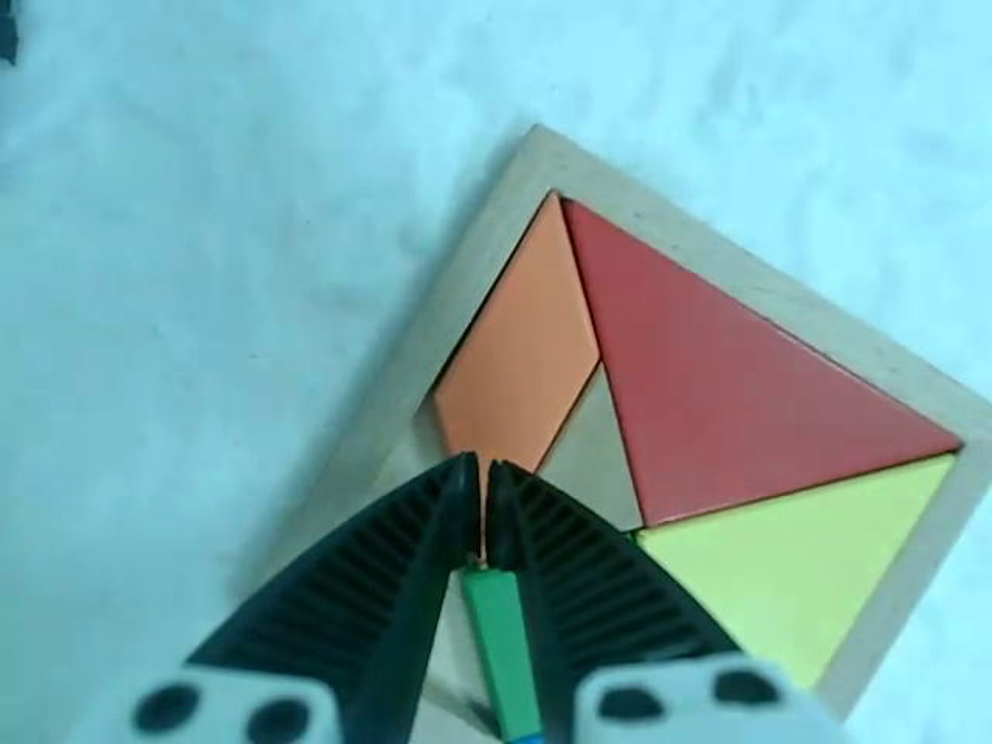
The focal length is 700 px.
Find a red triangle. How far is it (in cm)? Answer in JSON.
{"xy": [729, 389], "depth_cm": 14.0}
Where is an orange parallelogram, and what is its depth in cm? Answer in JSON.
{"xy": [520, 349], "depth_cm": 13.7}
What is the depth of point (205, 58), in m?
0.136
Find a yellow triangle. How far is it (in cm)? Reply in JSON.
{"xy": [791, 566], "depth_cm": 14.2}
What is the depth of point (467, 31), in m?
0.140
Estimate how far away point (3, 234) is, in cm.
13.5
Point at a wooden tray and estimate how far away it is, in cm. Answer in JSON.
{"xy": [760, 296], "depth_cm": 14.0}
